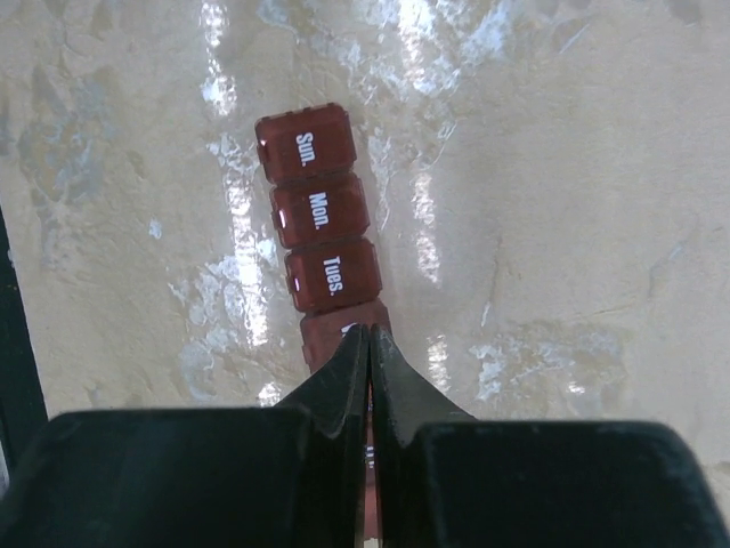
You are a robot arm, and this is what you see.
Distance (the point at x=447, y=384, the pill strip at x=319, y=210):
4.2 inches
3D distance between the point at x=428, y=159 and the point at x=461, y=404:
4.8 inches
Euclidean the point at x=87, y=284–the point at x=622, y=222:
10.4 inches
proximity winner the point at x=447, y=384 vs the pill strip at x=319, y=210:
The pill strip at x=319, y=210
the point at x=229, y=156 z-depth:
8.3 inches
